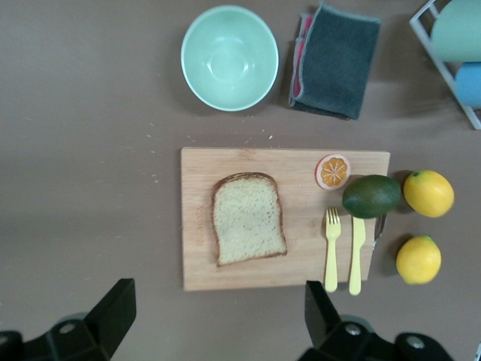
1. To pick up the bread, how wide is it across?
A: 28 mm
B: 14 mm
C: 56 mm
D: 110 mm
D: 110 mm
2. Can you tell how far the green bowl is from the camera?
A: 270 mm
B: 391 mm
B: 391 mm
